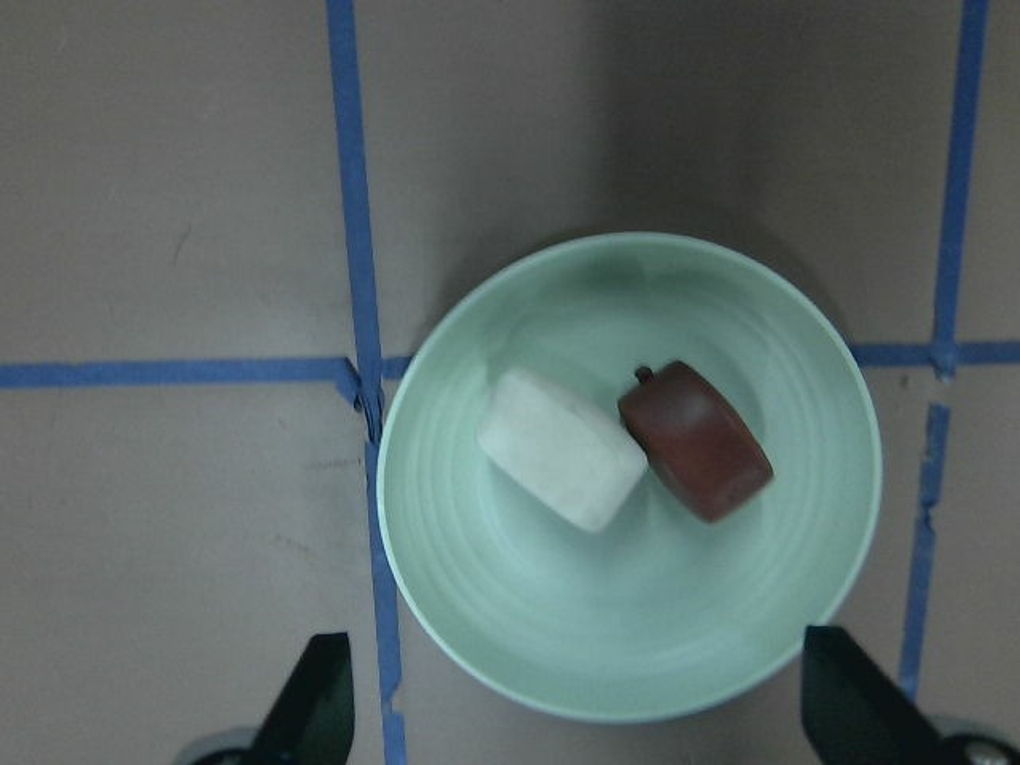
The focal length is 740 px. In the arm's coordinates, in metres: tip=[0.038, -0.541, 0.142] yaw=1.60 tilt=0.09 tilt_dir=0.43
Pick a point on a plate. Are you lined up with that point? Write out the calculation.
Plate: pixel (654, 617)
Spot straight below the gripper: (539, 484)
Error right in the picture ~ 0.052 m
Error up in the picture ~ -0.078 m
Picture right, in the arm's axes = (cos(yaw), sin(yaw)) = (cos(1.60), sin(1.60)) = (-0.029, 1.000)
Picture up, in the arm's axes = (-sin(yaw), cos(yaw)) = (-1.000, -0.029)
Move = error right * picture right + error up * picture up = 0.052 * (-0.029, 1.000) + (-0.078) * (-1.000, -0.029) = (0.076, 0.054) m
Goal = tip + move = (0.038, -0.541) + (0.076, 0.054) = (0.114, -0.487) m
Length of the move = sqrt(0.076**2 + 0.054**2) = 0.093 m
Lined up (within 0.02 m)? 0.093 >= 0.02, so no
